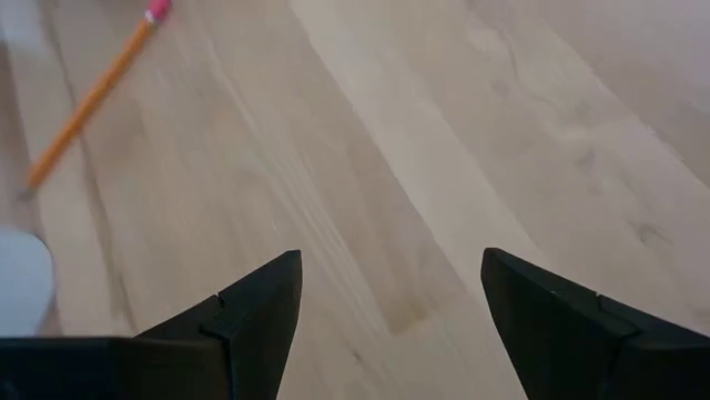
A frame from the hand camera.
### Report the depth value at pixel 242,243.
22.7 centimeters from the camera.

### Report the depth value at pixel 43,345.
3.5 centimeters from the camera.

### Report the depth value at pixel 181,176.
24.9 centimeters from the camera.

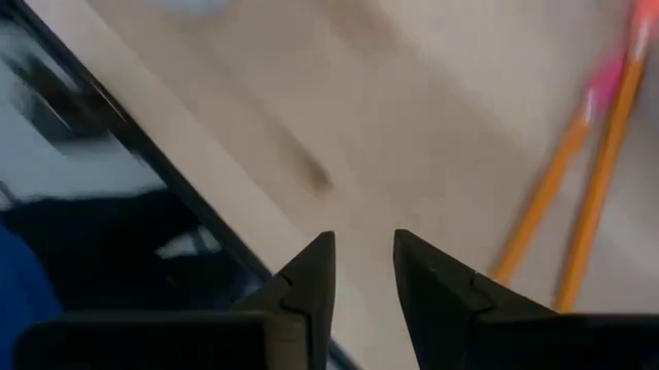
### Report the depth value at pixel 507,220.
19.5 centimeters from the camera.

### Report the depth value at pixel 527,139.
18.1 centimeters from the camera.

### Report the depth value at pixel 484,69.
17.9 centimeters from the camera.

